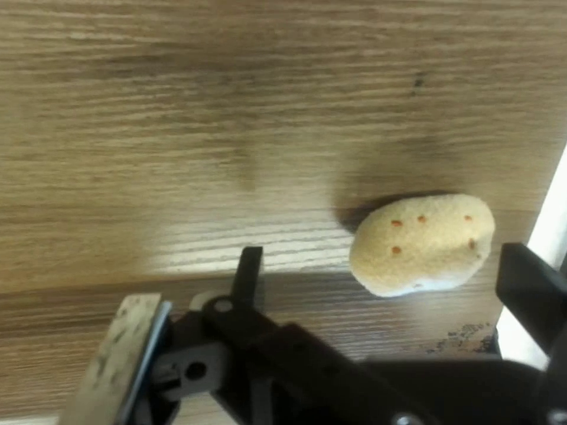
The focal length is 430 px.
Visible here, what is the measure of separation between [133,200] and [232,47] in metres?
0.068

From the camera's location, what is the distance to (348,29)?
0.136m

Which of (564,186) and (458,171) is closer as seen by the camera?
(458,171)

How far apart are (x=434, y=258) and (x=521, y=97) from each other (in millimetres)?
67

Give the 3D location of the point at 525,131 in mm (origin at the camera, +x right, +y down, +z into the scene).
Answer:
(93, -31, 162)

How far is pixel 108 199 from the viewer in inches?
6.52

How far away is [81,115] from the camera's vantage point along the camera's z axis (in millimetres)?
147

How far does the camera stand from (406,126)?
15.7 cm

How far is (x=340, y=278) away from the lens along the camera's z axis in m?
0.198

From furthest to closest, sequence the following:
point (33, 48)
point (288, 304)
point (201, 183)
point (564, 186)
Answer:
1. point (564, 186)
2. point (288, 304)
3. point (201, 183)
4. point (33, 48)

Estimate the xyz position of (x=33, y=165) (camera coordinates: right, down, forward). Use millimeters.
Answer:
(-86, -16, 156)

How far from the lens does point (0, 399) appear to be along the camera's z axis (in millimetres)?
227

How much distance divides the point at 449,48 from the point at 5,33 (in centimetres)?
13.6

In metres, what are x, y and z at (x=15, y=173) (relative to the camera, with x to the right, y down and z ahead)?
(-0.093, -0.013, 0.157)

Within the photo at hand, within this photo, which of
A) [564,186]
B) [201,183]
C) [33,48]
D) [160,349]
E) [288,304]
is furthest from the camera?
[564,186]

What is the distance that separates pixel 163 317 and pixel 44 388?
0.158 m

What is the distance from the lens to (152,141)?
15.4 centimetres

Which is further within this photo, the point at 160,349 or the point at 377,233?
the point at 377,233

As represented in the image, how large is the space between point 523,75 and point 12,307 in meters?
0.224

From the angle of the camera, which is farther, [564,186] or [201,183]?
[564,186]

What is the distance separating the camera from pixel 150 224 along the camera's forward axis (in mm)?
173

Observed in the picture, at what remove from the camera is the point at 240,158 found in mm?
160

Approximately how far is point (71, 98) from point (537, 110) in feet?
0.535
